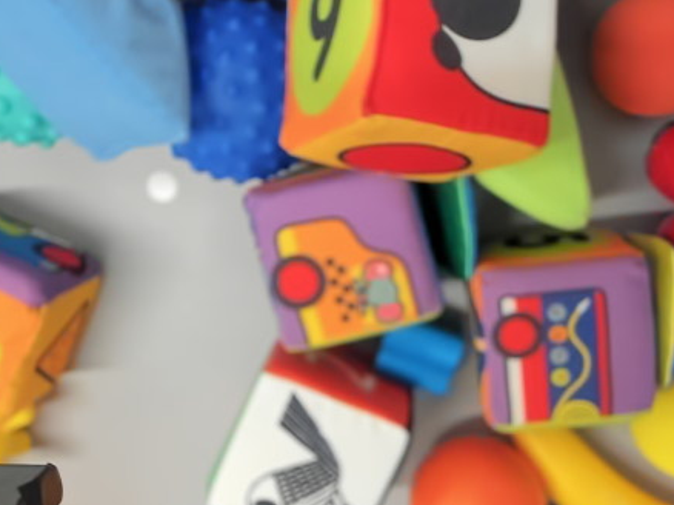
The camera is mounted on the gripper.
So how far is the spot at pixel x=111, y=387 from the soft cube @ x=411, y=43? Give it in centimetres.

29.5 centimetres

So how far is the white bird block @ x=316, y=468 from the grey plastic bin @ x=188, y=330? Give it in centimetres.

12.2 centimetres

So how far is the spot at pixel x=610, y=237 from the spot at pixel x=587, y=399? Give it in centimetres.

7.9 centimetres

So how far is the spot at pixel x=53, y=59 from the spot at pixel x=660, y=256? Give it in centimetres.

27.8 centimetres

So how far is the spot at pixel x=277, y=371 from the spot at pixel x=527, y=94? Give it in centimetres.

17.7 centimetres

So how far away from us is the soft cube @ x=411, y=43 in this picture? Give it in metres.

0.257 metres

